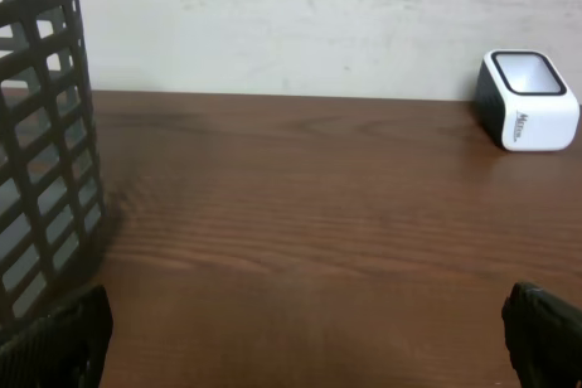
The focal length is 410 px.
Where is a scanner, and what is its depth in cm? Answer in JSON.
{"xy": [527, 98], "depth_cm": 46.1}
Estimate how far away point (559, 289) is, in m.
0.312
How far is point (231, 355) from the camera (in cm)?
26.4
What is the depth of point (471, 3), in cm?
54.1
